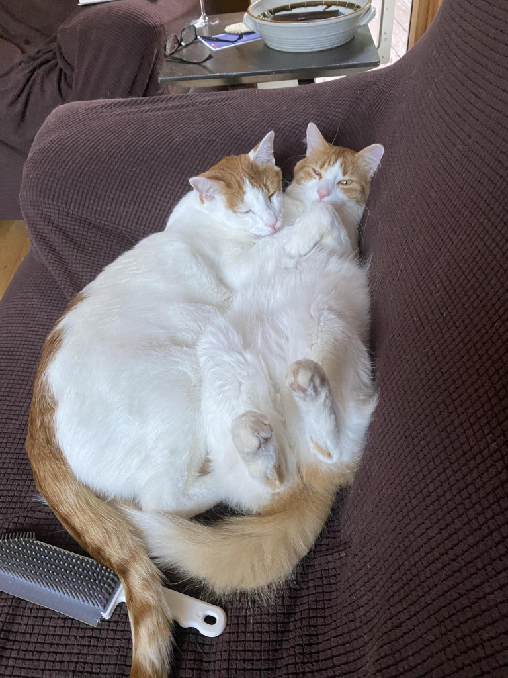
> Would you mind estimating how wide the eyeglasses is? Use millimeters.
roughly 116 millimetres
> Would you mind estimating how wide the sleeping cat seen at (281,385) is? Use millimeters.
roughly 205 millimetres
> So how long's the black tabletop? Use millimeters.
roughly 478 millimetres
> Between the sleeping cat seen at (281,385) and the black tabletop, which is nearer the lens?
the sleeping cat
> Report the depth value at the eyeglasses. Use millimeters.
roughly 1293 millimetres
